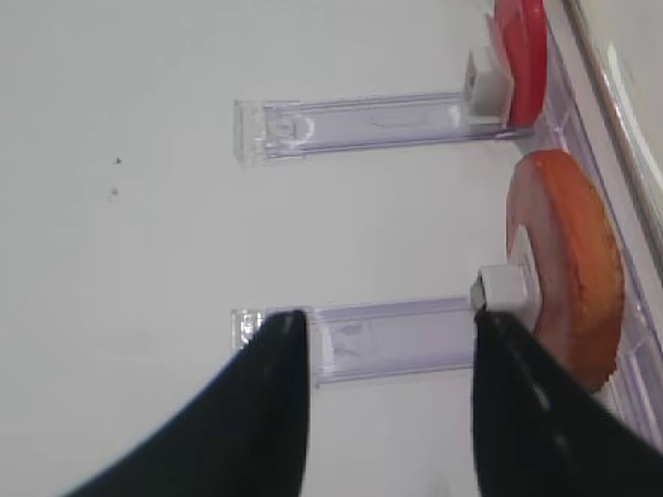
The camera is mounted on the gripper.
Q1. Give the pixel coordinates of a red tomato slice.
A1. 519,45

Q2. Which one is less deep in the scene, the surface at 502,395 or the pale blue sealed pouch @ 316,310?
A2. There isn't a pale blue sealed pouch in this view.

